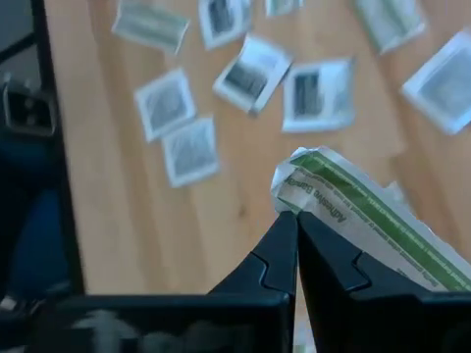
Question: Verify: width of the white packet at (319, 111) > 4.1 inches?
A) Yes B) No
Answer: B

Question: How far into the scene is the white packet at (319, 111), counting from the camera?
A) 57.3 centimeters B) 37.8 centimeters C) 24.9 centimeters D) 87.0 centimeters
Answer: C

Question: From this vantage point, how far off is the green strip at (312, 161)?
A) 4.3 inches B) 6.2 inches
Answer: A

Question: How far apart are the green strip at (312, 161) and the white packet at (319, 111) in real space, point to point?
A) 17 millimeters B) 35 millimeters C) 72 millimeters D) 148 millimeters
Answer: D

